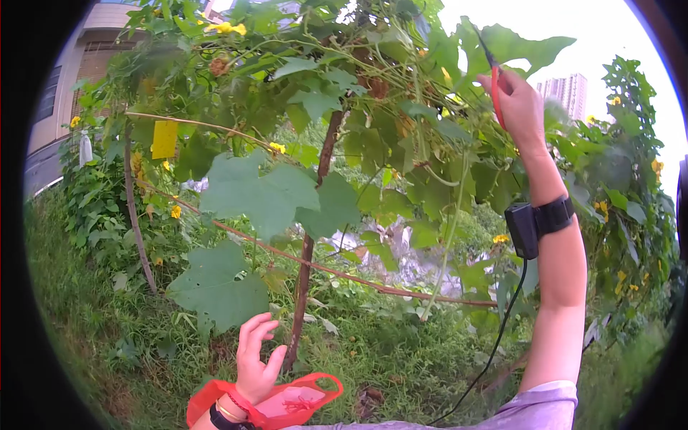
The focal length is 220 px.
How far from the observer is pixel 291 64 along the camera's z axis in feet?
0.953

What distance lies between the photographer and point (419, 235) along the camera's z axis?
0.781 metres

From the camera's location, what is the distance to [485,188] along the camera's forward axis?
590mm

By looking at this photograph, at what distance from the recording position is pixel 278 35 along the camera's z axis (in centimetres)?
41.6

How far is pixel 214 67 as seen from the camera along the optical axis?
9.15 inches

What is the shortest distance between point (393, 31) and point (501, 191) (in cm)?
54.5

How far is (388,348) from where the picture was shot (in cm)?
142.1

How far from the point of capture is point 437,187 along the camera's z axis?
27.33 inches

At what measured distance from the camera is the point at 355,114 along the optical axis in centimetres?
68.7

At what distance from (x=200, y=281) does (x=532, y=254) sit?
48.6cm

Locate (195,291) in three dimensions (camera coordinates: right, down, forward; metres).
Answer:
(-0.267, 0.131, 0.267)

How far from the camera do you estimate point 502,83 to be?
209 millimetres

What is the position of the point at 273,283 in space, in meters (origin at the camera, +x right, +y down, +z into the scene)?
(-0.381, 0.327, 0.896)

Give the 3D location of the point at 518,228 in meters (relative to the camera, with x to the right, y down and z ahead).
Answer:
(0.185, 0.022, 0.207)
